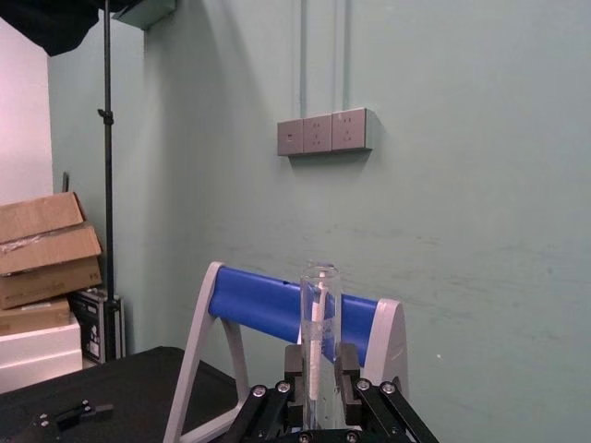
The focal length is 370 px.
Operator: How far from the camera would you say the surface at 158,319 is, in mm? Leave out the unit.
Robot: 1514
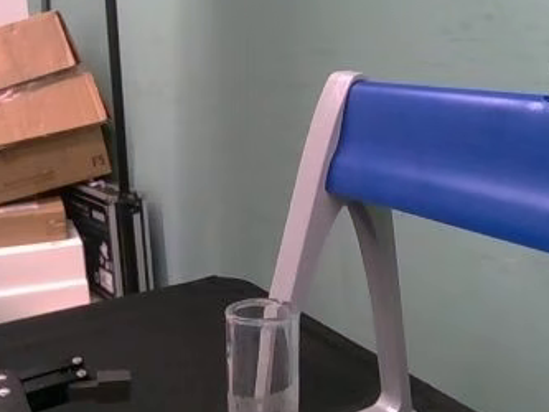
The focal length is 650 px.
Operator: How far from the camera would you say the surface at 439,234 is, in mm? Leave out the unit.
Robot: 906
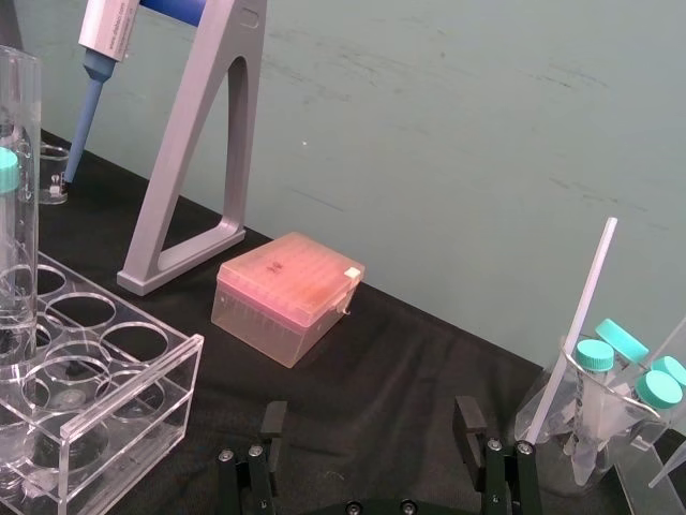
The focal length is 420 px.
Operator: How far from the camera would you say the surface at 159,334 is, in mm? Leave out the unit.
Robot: 313
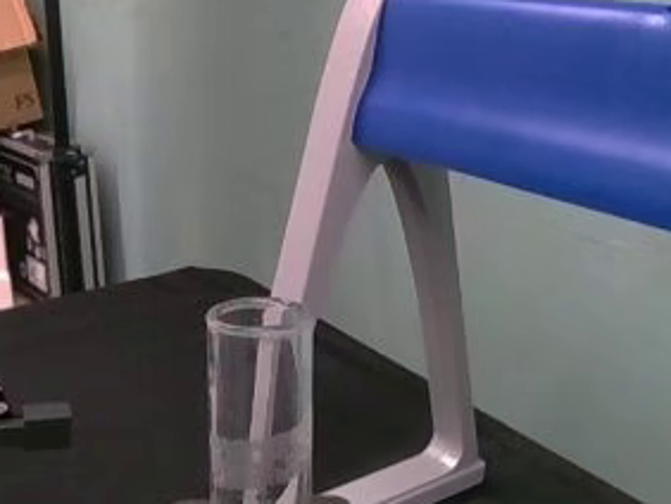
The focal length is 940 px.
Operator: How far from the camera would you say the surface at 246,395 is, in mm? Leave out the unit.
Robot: 151
